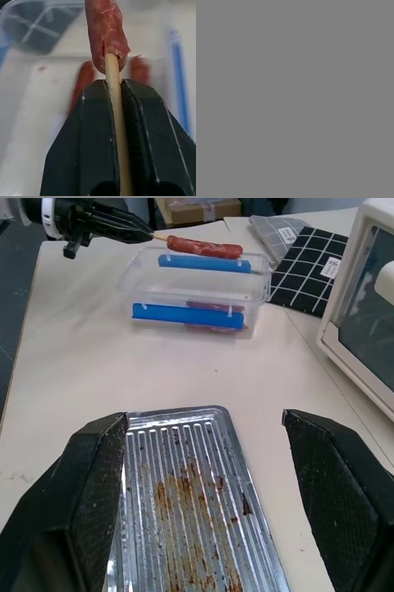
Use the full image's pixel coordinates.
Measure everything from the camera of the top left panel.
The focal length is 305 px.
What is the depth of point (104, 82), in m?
0.094
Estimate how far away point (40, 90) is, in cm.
26.2
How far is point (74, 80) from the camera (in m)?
0.262
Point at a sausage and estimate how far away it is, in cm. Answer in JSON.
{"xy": [106, 25], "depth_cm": 11.8}
